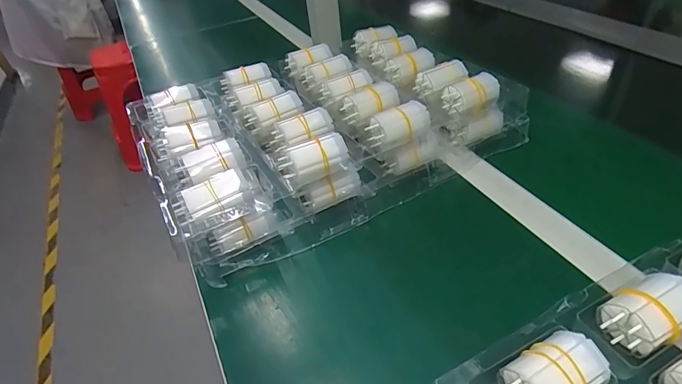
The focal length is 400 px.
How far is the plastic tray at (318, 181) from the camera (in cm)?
49.1
